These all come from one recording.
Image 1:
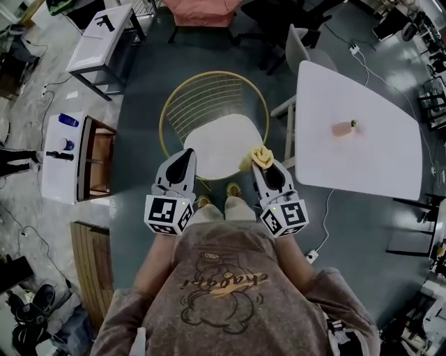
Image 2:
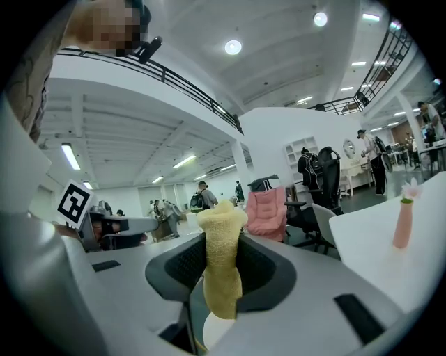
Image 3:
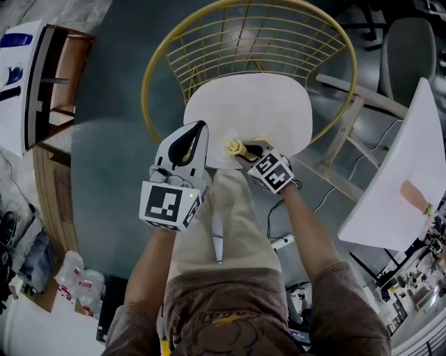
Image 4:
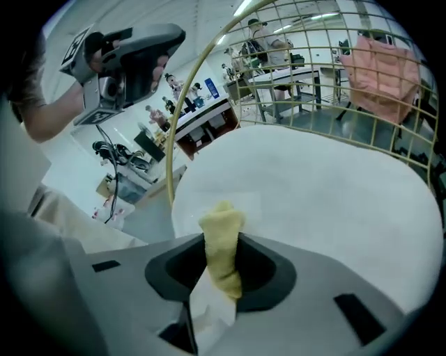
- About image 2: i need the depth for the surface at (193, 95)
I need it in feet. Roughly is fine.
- ~7 ft
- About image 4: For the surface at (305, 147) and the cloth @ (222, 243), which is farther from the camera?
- the surface at (305, 147)
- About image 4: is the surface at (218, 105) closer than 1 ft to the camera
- no
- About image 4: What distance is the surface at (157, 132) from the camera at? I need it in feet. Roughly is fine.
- ~14 ft
